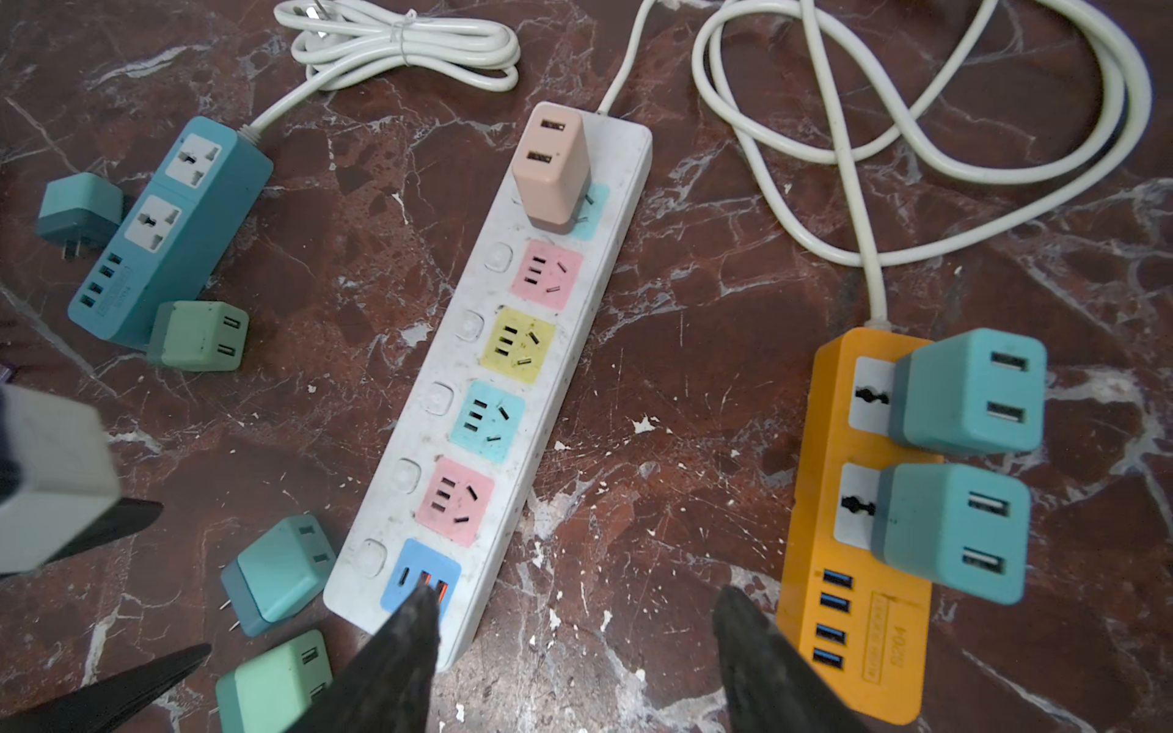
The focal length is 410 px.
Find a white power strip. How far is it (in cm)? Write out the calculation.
Position in the image: (458, 466)
Endpoints: (428, 352), (560, 405)
Apparent size = sqrt((560 - 428)^2 + (405 - 352)^2) = 142 px
True size ≈ 8.1 cm
Depth = focal length * true size / apparent size = 410 * 8.1 / 142 = 23.4 cm
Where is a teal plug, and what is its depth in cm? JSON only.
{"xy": [950, 530], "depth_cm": 14.4}
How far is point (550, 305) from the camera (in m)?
0.233
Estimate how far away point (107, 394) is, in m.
0.300
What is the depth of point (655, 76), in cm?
29.0
